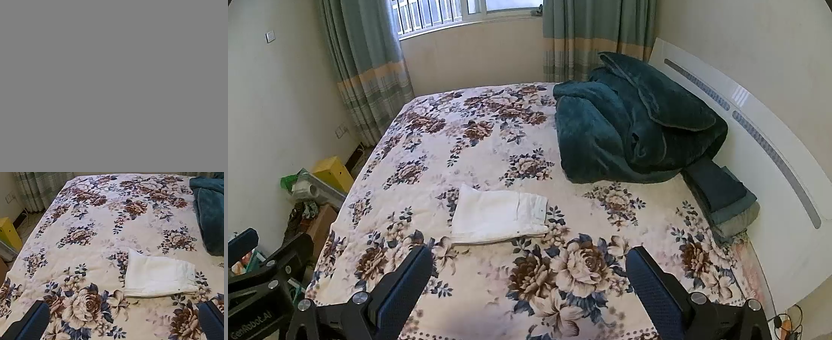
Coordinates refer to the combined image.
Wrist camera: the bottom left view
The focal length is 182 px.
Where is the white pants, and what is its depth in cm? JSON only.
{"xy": [157, 275], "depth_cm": 77.9}
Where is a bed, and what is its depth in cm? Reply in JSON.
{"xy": [91, 214], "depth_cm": 118.8}
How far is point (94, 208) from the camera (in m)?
1.237
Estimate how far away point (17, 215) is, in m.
2.018
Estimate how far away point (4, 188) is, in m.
1.715
